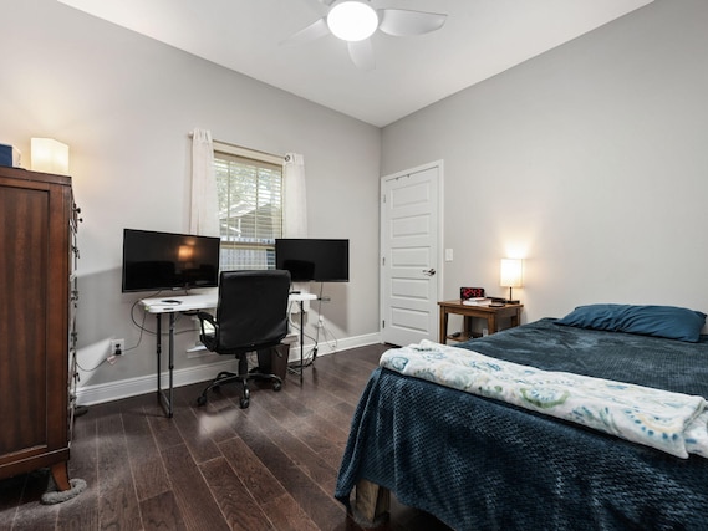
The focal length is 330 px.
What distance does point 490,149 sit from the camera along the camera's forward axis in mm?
3416

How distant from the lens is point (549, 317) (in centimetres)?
290

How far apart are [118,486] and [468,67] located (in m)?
4.11

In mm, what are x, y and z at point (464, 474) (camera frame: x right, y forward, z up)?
(359, 1050, -673)

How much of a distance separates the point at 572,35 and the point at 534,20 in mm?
471

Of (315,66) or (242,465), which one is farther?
(315,66)

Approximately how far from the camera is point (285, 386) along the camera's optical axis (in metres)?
2.99

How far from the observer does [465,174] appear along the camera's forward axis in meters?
3.65

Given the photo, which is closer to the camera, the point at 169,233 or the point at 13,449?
the point at 13,449

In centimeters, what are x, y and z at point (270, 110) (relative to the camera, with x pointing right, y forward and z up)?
(-89, 362, 169)

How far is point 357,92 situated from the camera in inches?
147

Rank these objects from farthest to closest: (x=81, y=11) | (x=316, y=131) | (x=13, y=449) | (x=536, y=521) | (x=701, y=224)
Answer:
(x=316, y=131), (x=81, y=11), (x=701, y=224), (x=13, y=449), (x=536, y=521)

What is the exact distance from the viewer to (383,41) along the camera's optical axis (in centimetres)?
287

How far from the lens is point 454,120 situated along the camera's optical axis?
3751 millimetres

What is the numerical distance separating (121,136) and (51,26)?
0.81 m

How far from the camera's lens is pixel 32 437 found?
5.12 ft

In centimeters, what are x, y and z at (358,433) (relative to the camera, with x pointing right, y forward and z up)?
(2, 137, -70)

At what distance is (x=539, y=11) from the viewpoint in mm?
2467

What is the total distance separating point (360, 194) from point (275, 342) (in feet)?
7.89

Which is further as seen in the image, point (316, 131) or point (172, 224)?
point (316, 131)

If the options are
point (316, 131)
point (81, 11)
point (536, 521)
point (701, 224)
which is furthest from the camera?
point (316, 131)

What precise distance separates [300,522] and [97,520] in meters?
0.87

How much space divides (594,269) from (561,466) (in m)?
2.36
